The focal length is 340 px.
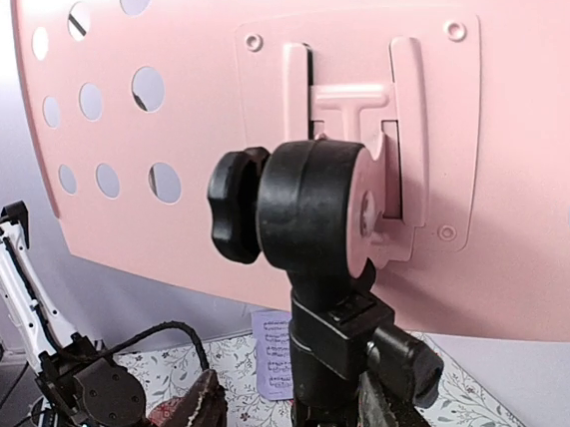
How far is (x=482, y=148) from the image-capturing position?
0.322 ft

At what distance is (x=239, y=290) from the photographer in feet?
0.541

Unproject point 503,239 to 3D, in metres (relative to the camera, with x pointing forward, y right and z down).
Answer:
(0.107, 0.080, 0.010)

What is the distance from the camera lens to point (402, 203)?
0.113 meters

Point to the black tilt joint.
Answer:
(315,206)

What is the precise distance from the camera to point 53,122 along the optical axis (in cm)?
15.9

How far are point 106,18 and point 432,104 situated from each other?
0.139 m

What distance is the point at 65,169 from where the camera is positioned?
171mm

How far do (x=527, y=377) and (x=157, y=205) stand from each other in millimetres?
657

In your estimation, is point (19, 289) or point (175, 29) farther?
point (19, 289)

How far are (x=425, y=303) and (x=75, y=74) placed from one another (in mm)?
195

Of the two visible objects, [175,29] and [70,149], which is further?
[70,149]

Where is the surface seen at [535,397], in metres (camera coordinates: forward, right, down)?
(0.435, 0.450, 0.334)

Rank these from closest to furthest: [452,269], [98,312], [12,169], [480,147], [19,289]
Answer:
[480,147] < [452,269] < [19,289] < [12,169] < [98,312]

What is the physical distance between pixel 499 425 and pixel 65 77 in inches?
29.89

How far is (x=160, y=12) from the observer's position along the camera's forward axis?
0.113 metres

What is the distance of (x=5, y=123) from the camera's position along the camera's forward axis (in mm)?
499

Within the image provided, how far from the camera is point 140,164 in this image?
0.488 ft
